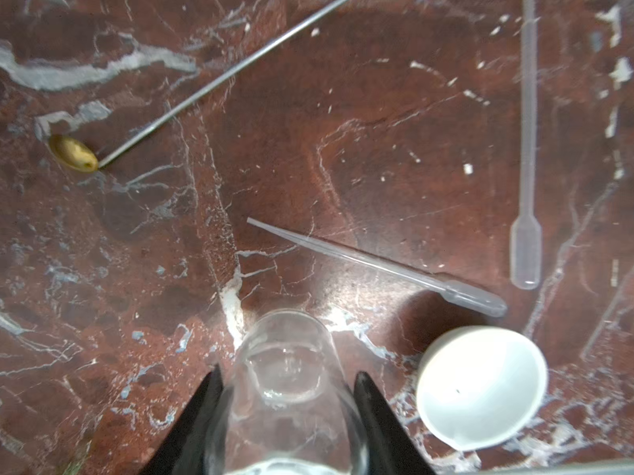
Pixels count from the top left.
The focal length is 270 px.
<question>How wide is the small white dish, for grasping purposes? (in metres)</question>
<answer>roughly 0.068 meters</answer>
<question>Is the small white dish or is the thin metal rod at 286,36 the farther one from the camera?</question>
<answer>the small white dish</answer>
